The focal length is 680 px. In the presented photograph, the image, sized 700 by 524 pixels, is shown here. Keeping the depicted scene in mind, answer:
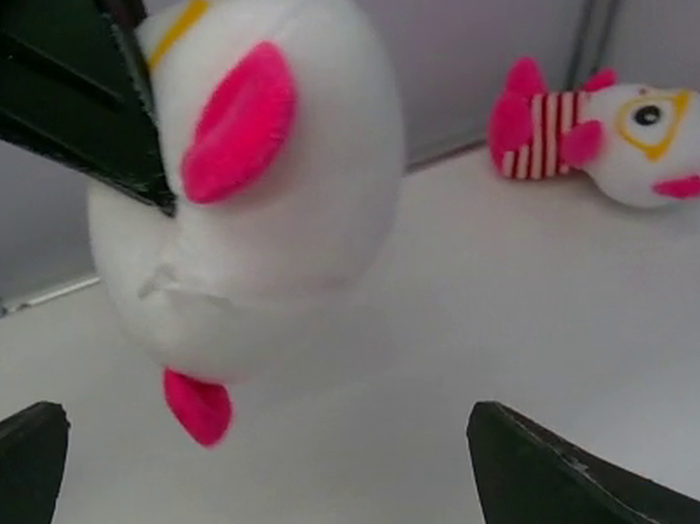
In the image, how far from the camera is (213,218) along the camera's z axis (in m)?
0.176

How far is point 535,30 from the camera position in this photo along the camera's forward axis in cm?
70.2

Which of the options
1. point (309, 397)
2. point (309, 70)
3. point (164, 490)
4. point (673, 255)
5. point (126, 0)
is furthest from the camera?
point (673, 255)

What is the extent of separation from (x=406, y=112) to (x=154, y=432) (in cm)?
40.4

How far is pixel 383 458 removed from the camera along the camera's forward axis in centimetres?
45.7

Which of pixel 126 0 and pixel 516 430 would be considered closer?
pixel 516 430

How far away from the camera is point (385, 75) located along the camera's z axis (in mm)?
191

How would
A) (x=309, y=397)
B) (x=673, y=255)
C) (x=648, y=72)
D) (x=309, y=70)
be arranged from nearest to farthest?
(x=309, y=70) < (x=309, y=397) < (x=673, y=255) < (x=648, y=72)

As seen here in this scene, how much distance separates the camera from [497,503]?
5.21 inches

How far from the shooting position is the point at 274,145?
0.160 metres

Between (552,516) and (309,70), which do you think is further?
(309,70)

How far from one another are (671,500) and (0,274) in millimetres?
639

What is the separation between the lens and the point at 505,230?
1.962 ft

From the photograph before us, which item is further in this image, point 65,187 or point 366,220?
point 65,187

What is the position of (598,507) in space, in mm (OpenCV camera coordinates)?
(33, 33, 93)

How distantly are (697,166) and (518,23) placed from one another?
0.230 meters

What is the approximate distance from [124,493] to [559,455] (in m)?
0.400

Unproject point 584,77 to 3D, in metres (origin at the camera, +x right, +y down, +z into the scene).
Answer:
(0.243, -0.192, 0.759)

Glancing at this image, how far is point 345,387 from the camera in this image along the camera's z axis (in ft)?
1.626

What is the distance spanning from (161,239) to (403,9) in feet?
1.578

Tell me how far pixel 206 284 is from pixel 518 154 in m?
0.466

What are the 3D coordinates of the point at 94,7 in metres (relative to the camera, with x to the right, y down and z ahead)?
(-0.070, -0.070, 0.187)

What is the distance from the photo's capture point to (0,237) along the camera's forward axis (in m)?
0.589
